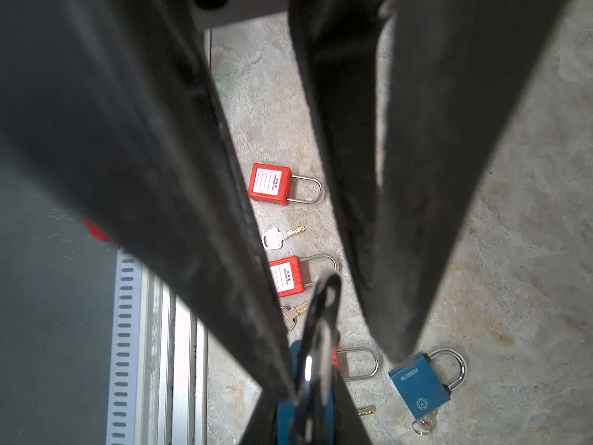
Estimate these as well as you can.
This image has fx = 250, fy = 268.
If a printed copy of the photo were rotated by 180 degrees twice, where would the blue padlock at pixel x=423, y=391 be, right or left?
Answer: right
Suppose a robot must pull the blue padlock, not push it, so it lines up with the image centre. Which side of the blue padlock should the gripper hold, right or left?
Answer: left
